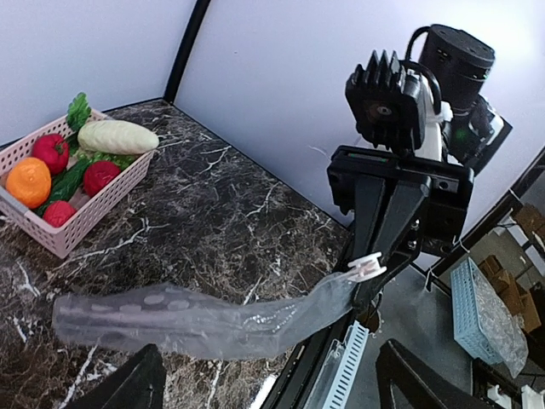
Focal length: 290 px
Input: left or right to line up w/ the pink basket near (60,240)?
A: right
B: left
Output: B
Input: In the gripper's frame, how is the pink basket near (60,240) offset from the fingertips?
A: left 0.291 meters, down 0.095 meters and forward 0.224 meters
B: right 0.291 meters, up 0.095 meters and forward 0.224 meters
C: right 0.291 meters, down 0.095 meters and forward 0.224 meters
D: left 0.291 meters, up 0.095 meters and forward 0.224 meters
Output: A
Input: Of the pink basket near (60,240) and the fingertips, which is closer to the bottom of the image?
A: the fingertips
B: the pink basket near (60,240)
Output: A
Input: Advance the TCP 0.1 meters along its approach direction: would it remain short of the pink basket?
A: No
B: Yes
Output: B
